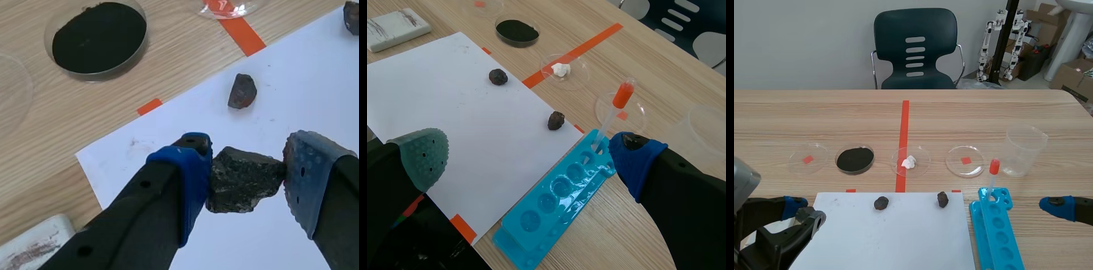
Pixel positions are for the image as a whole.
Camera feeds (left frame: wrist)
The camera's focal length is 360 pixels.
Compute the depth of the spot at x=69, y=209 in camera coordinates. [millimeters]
Somewhere near 261 mm.
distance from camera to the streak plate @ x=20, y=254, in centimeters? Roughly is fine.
24 cm from the camera.
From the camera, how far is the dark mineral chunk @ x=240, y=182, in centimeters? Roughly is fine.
13 cm.
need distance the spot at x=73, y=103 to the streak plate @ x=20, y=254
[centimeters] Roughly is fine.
Somewhere around 12 cm.
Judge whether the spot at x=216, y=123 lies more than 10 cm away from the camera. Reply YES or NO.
YES
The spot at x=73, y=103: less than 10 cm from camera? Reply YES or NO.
NO
